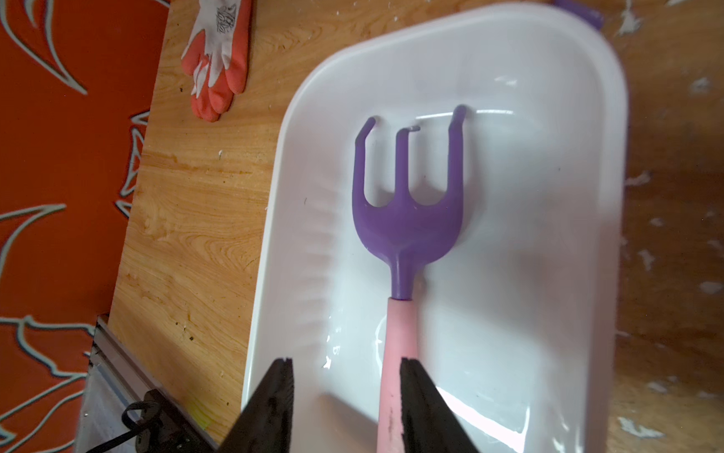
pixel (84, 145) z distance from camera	16.0 inches.
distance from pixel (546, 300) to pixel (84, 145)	23.6 inches.
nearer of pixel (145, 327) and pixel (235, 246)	Pixel (235, 246).
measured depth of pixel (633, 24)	5.7 inches.
